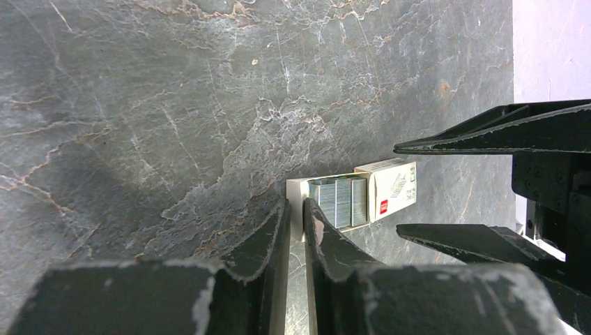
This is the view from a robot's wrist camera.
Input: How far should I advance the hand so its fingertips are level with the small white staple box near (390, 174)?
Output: 3.6 cm
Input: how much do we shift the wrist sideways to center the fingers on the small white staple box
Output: right by 5.9 cm
